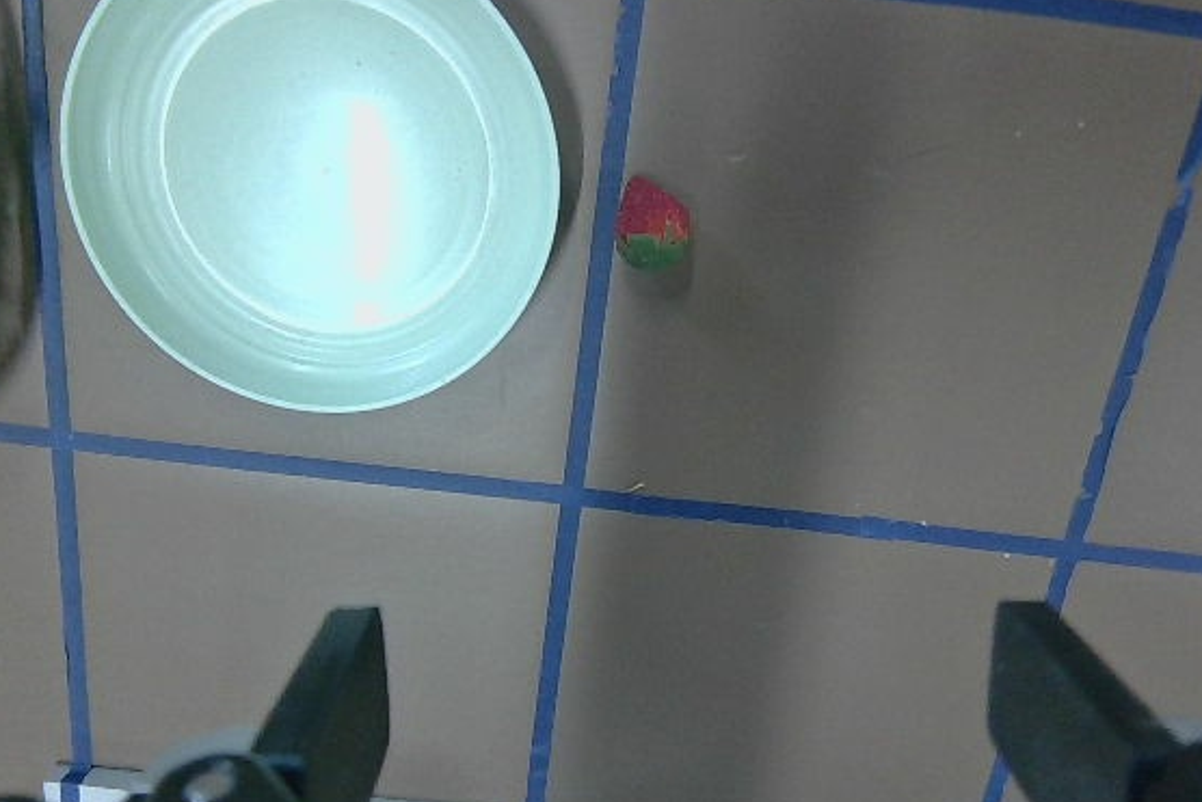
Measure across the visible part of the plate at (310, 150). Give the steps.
Physical size ≈ 19.5 cm
Edge pixels: (61, 158), (556, 158)
Size in the image = 556 - 61 = 495 px
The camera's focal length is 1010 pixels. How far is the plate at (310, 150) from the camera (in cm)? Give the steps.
Distance from the camera = focal length * physical size / size in the image = 1010 * 19.5 / 495 = 39.8 cm
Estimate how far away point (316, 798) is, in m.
0.111
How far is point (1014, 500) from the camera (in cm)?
46.9
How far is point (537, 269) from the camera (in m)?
0.411
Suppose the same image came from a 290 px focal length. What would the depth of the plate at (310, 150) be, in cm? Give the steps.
Distance from the camera = focal length * physical size / size in the image = 290 * 19.5 / 495 = 11.4 cm
